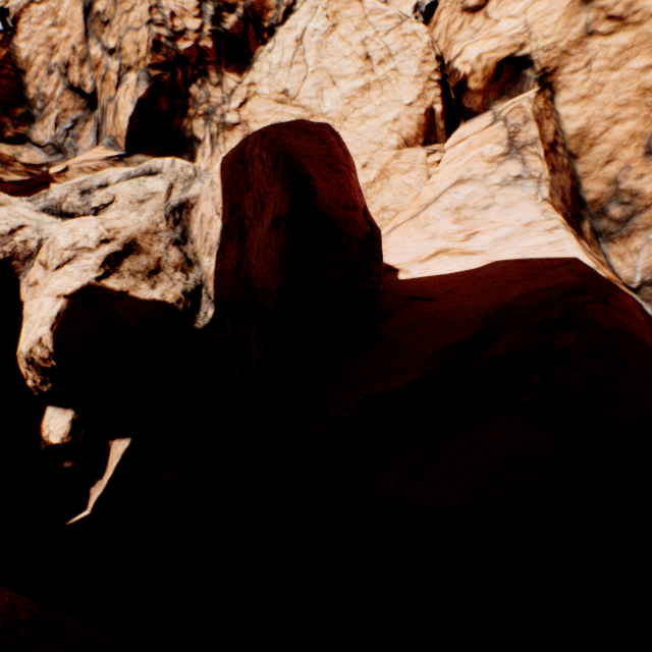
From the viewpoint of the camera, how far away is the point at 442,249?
7551mm

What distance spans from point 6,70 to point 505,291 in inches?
1053

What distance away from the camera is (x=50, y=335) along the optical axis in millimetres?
5246

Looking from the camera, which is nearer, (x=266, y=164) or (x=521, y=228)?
(x=266, y=164)

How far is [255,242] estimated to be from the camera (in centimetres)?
497

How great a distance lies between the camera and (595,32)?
12000mm

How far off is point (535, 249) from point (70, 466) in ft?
31.6

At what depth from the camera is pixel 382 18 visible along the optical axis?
55.8ft

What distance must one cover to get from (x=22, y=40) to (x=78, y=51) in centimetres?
452

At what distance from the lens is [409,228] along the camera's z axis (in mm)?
10039

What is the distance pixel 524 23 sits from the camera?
1331 cm

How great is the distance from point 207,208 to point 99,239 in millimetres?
1973

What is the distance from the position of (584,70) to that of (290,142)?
46.5 ft

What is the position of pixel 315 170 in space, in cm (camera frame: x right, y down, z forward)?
(-14, -204, 429)

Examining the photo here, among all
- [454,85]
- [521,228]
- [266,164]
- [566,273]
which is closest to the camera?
[266,164]

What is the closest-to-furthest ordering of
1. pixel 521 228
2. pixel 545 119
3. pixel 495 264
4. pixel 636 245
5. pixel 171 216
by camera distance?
pixel 495 264 < pixel 171 216 < pixel 521 228 < pixel 636 245 < pixel 545 119

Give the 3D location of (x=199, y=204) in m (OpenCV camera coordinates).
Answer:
(-2.73, -2.62, 7.02)

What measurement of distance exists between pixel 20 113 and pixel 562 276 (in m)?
25.7

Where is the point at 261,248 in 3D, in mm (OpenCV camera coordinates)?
(-939, -1132, 4734)

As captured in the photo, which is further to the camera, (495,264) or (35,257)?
(35,257)

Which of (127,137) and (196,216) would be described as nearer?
(196,216)

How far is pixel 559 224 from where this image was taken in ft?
24.6

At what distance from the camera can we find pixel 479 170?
10.5 meters
